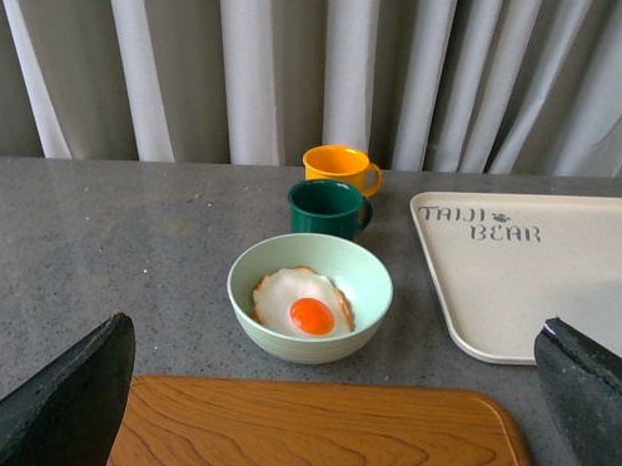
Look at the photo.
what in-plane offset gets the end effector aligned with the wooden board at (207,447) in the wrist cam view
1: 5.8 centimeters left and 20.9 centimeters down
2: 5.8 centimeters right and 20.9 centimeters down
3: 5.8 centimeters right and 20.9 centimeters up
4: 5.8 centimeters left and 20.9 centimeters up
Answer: 1
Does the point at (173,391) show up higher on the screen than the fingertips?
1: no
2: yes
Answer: 1
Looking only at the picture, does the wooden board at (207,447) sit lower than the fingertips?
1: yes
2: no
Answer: 1
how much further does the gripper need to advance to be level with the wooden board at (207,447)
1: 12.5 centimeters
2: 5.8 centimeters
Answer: 1
